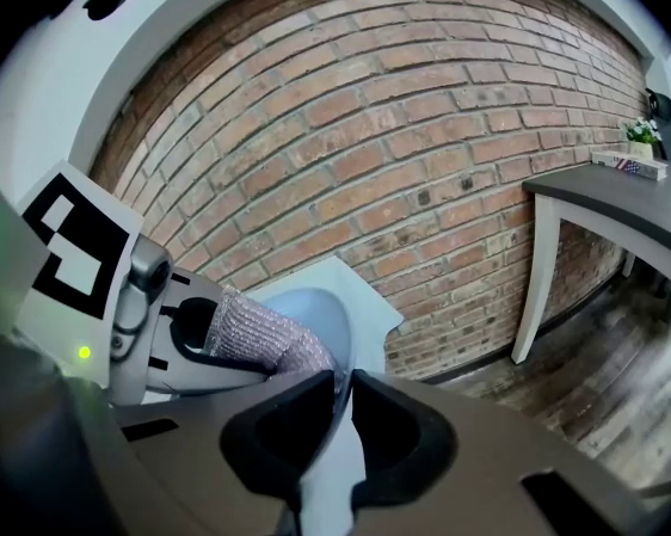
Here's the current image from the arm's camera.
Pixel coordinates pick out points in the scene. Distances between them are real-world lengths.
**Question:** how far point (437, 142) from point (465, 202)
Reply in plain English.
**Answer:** Straight-line distance, point (437, 142) to point (465, 202): 143 mm.

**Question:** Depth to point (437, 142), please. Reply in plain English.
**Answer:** The depth of point (437, 142) is 297 mm.

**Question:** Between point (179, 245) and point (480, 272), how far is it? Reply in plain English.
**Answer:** Taking depth into account, point (480, 272) and point (179, 245) are 844 mm apart.

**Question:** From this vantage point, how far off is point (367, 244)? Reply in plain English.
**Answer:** The camera's distance to point (367, 244) comes out to 402 mm.

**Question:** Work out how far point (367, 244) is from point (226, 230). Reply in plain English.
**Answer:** Straight-line distance, point (367, 244) to point (226, 230): 339 mm.

